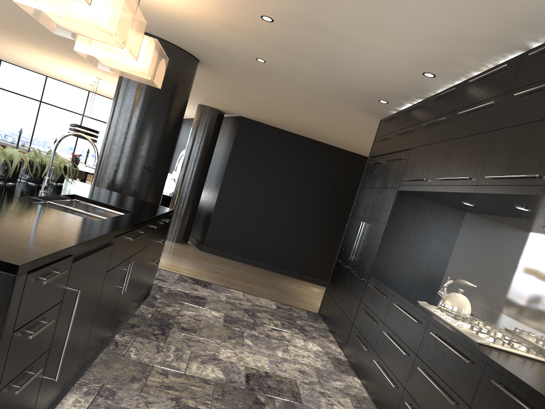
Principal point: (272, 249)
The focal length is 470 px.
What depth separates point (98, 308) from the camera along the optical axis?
2494 millimetres

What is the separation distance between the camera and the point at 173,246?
28.9 feet

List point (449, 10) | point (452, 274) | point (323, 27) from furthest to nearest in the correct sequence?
point (452, 274), point (323, 27), point (449, 10)

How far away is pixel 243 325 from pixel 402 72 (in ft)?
8.57

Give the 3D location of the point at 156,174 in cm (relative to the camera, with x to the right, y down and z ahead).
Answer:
(-137, -88, 556)

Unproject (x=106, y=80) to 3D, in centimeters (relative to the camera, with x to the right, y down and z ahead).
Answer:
(-351, -357, 994)

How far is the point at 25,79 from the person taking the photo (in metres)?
12.5

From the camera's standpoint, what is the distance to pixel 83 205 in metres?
3.33

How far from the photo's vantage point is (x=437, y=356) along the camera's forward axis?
2.77 meters

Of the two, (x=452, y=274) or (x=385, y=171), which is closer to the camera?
(x=452, y=274)

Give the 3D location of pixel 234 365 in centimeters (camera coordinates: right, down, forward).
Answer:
(-28, 84, 340)

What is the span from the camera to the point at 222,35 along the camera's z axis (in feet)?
14.2

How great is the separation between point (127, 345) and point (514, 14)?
9.87ft

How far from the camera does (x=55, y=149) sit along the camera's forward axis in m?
2.83

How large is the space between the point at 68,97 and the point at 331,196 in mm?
8403

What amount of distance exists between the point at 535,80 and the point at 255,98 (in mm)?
4748

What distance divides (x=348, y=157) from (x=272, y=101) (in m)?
2.97

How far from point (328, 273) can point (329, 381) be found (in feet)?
19.5

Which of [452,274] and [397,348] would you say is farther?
[452,274]

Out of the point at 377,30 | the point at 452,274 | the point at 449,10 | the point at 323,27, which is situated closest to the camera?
the point at 449,10

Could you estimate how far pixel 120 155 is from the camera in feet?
17.2

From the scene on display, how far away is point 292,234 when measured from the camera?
939 centimetres

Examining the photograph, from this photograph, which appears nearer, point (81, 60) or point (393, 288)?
point (393, 288)
